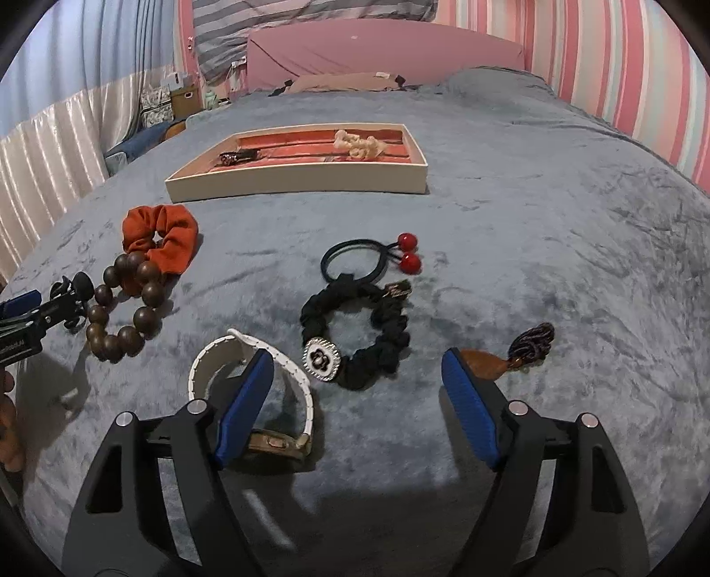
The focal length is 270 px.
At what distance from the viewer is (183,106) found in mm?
1518

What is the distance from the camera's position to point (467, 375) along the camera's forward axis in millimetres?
92

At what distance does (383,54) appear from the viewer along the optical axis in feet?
4.419

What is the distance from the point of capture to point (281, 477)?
0.332ft

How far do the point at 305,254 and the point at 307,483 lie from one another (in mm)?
159

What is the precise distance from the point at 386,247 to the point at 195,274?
0.156 meters

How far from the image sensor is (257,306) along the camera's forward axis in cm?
17.2

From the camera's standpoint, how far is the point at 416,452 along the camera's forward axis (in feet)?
0.367

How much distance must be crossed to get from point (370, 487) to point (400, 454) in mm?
22

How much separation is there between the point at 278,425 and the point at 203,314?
0.094 metres

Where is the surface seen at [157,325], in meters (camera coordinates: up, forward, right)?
(-0.031, 0.158, -0.142)

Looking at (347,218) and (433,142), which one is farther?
(433,142)

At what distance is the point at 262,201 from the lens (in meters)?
0.281

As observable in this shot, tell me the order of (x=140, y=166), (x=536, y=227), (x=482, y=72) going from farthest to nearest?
(x=482, y=72), (x=140, y=166), (x=536, y=227)

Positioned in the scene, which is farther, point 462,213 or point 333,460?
point 462,213

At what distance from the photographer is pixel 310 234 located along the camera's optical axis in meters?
0.231

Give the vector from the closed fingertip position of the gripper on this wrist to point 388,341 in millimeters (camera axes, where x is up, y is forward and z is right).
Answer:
(5, 15, 17)

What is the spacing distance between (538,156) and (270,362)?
590 mm

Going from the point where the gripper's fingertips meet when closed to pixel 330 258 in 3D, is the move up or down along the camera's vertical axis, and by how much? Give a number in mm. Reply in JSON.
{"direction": "up", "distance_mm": 55}

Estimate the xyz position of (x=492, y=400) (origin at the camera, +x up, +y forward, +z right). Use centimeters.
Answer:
(-3.9, 7.6, 4.5)

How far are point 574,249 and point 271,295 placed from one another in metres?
0.291

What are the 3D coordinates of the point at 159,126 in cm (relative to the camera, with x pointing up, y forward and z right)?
(111.9, 135.2, -140.8)

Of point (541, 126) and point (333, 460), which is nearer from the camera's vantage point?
point (333, 460)

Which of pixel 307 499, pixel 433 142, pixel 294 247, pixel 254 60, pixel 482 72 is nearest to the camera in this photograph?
pixel 307 499

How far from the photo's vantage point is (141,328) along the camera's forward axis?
144mm

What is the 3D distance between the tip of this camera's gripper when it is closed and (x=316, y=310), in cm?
4.1

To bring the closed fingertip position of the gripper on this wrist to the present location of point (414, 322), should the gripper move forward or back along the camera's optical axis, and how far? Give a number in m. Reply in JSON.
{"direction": "forward", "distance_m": 0.040}
